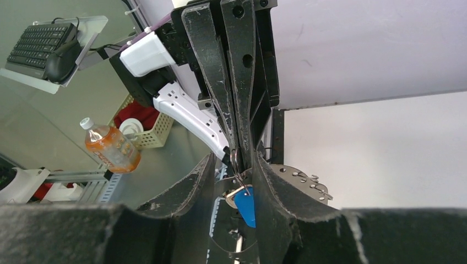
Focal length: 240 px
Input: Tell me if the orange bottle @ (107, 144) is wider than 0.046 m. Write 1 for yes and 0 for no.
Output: 1
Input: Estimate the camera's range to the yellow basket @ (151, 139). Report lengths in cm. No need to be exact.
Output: 75
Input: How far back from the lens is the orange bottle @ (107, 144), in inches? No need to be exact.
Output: 25
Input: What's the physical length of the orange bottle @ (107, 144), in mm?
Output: 199
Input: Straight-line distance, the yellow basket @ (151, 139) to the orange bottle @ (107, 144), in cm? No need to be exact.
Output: 13
